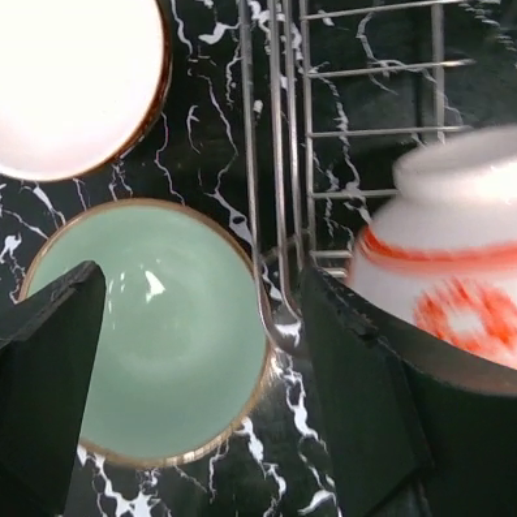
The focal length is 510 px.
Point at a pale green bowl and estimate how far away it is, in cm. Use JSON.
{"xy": [180, 370], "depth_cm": 25.3}
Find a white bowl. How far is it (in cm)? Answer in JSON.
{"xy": [50, 47], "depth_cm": 23.1}
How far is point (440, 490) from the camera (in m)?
0.067
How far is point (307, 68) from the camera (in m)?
0.278
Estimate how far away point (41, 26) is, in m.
0.232
